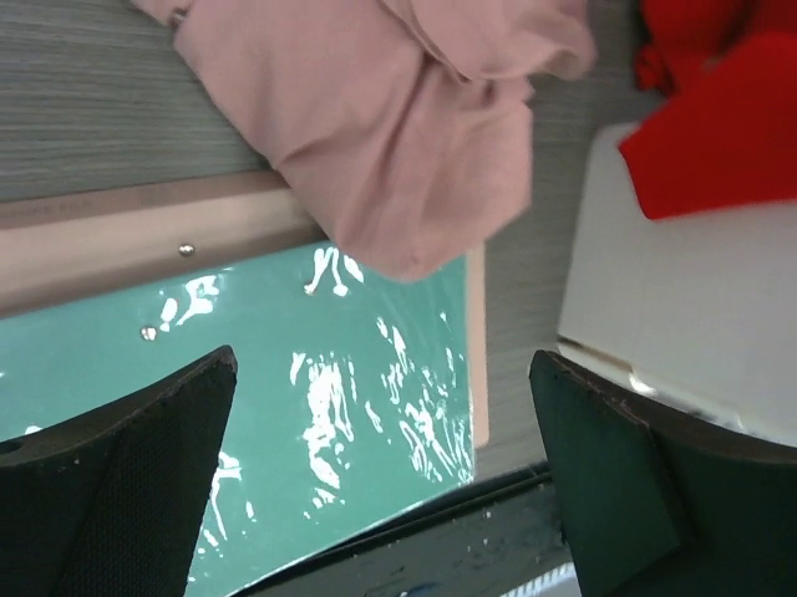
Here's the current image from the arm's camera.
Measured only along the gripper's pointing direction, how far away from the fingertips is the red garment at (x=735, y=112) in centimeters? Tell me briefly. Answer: About 16.8cm along the axis.
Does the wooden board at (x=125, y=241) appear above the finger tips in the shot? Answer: Yes.
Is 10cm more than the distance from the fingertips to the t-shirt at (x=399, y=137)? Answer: no
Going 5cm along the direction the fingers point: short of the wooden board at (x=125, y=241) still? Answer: yes
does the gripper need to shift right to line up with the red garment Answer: yes
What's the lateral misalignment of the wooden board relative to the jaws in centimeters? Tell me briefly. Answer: Roughly 13.7cm to the left for the wooden board.
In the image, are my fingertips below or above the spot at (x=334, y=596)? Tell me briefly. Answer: In the image, the fingertips are above the spot at (x=334, y=596).
